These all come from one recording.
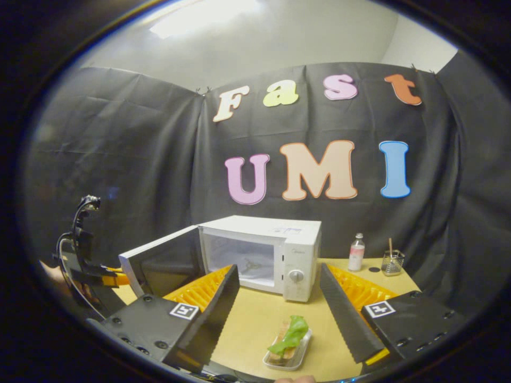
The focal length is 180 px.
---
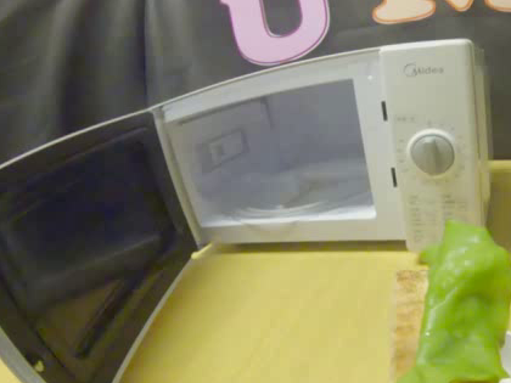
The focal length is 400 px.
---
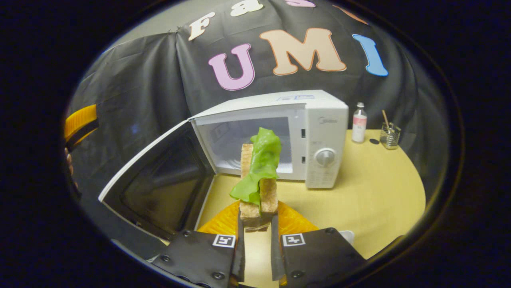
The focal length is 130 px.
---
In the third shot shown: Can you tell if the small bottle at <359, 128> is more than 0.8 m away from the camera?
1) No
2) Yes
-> 1) No
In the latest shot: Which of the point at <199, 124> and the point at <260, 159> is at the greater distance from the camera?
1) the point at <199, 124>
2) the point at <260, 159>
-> 1) the point at <199, 124>
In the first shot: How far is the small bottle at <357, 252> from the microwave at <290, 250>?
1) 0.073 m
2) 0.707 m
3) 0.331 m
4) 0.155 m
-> 3) 0.331 m
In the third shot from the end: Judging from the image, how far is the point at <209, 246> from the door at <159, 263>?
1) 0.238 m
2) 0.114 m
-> 1) 0.238 m
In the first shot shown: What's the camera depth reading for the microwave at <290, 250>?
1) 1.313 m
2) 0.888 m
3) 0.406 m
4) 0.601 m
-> 3) 0.406 m
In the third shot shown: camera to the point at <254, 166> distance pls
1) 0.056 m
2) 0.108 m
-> 2) 0.108 m
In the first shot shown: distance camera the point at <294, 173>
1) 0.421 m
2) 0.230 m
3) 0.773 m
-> 3) 0.773 m
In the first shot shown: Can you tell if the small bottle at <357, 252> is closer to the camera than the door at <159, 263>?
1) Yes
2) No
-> 2) No
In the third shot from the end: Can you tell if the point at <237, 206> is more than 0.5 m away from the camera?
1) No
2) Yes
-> 2) Yes
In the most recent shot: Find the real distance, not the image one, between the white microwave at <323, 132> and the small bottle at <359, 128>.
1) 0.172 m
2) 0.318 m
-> 2) 0.318 m
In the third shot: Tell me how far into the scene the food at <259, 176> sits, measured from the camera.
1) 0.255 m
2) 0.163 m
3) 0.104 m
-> 3) 0.104 m
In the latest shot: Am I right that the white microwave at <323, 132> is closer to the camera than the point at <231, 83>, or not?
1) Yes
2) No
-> 1) Yes
